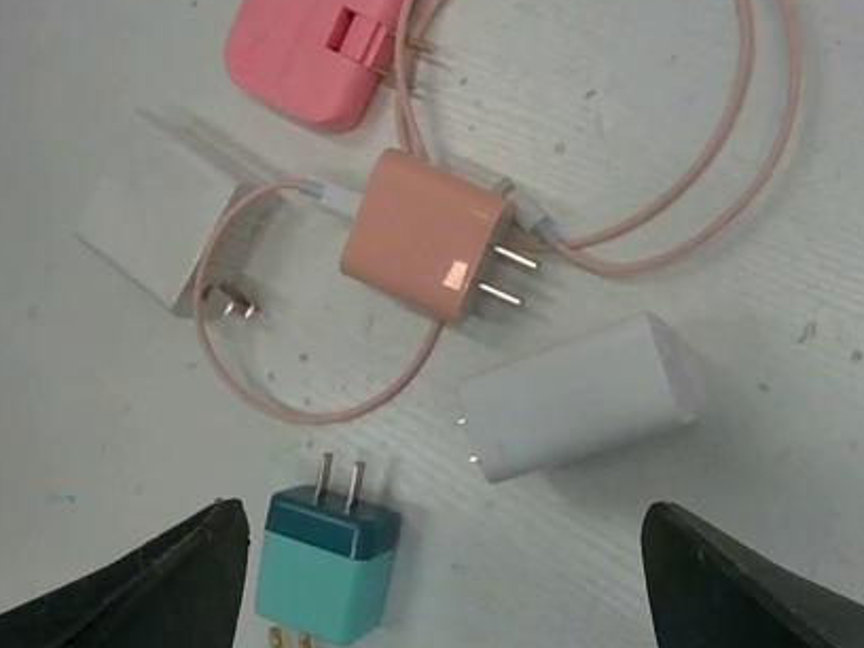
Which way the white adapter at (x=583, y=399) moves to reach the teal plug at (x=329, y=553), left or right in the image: left.
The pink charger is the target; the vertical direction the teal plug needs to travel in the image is up.
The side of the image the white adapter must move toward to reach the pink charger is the left.
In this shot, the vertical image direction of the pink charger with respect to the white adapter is up.
